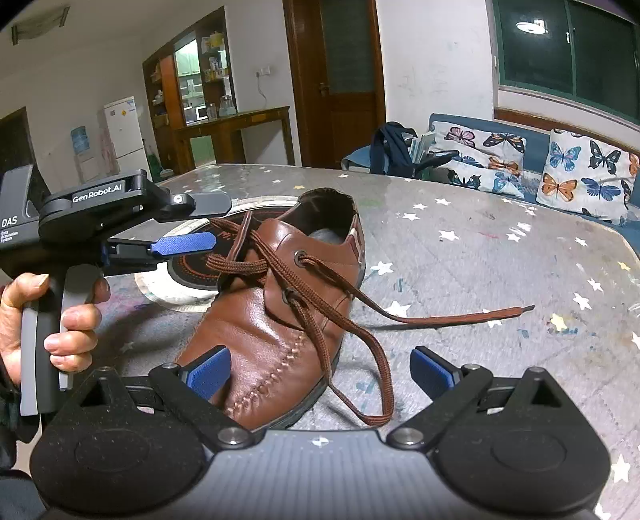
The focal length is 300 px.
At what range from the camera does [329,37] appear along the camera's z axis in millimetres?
1977

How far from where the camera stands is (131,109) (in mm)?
3095

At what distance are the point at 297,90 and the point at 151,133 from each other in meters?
3.019

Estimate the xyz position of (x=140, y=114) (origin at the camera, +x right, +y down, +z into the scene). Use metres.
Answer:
(-2.801, -2.543, 3.482)

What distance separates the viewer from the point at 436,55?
1437 mm

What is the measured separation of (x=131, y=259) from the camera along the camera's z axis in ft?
0.723

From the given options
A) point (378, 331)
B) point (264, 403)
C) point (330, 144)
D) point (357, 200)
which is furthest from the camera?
point (330, 144)

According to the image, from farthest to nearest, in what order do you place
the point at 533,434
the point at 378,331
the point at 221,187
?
the point at 221,187 → the point at 378,331 → the point at 533,434

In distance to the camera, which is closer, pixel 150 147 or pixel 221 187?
pixel 221 187

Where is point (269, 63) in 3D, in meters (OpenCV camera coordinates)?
(-0.466, -1.969, 2.187)

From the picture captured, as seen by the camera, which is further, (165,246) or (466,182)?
(466,182)

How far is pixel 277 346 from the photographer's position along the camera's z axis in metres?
0.181

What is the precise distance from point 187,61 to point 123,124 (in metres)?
1.304

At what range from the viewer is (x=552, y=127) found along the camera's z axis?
135.2cm

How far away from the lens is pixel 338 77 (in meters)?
2.181

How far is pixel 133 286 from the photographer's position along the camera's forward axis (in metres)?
0.337

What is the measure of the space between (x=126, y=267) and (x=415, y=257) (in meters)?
0.298

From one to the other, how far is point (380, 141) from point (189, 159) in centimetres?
319.2

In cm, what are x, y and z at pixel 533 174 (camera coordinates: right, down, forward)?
(123.5, -59.9, 131.8)

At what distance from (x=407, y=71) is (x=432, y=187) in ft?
5.613

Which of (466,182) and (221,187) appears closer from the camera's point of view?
(221,187)

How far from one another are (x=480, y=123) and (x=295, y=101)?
5.201ft

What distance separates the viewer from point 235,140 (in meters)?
2.747
